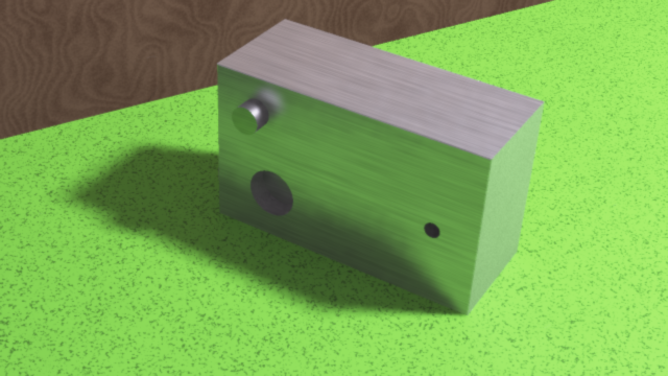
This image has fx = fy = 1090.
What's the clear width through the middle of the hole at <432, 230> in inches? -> 0.4
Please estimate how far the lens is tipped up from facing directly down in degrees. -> 55
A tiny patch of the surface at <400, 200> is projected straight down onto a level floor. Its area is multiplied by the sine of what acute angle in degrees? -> 0
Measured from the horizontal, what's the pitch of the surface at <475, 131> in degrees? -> 0
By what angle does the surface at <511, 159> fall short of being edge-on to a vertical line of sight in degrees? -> 0
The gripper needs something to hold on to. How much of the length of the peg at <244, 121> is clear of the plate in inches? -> 0.5
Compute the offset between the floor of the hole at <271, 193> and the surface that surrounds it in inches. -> 0.5
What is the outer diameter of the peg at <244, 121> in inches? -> 0.7
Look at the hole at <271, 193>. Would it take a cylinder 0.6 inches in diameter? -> Yes
